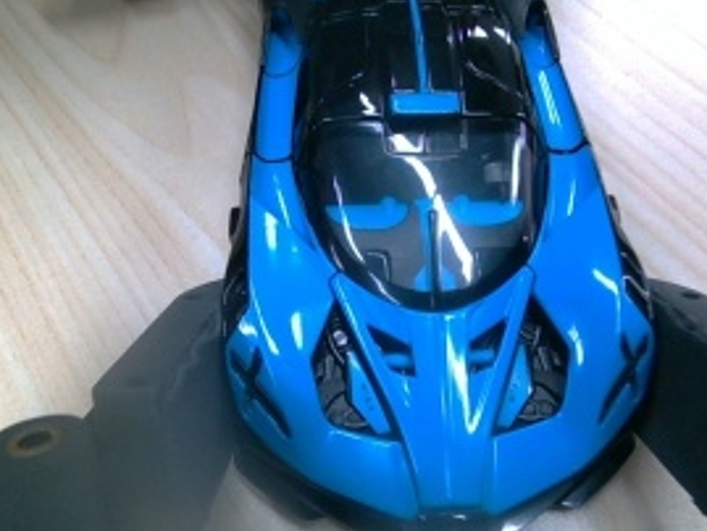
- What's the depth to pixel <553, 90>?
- Around 94 millimeters
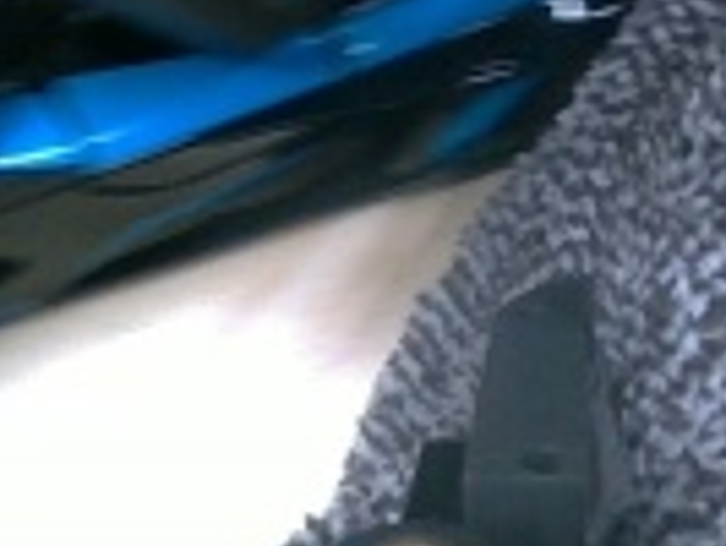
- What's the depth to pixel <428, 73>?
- Around 116 millimeters
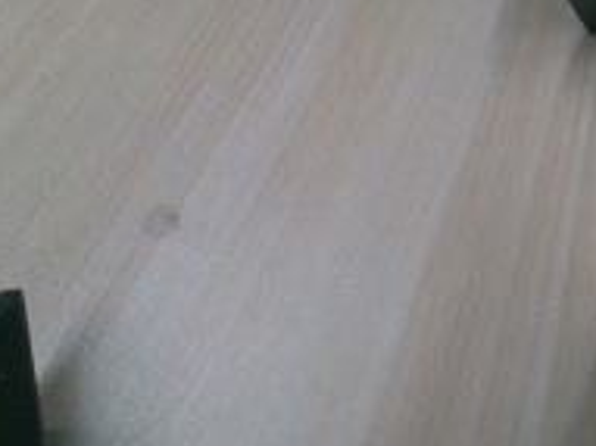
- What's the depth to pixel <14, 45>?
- Around 133 millimeters
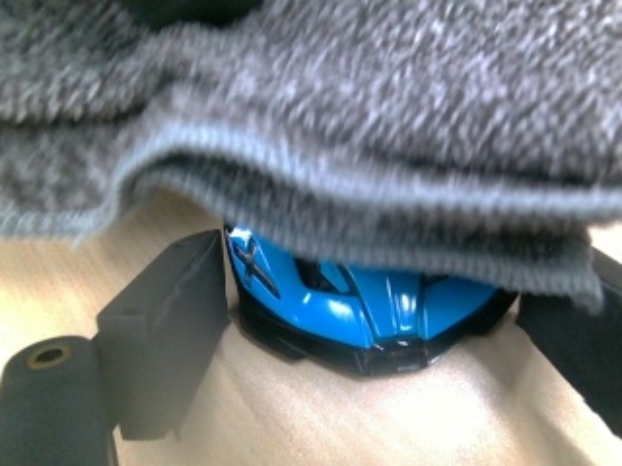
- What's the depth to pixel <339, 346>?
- Around 80 millimeters
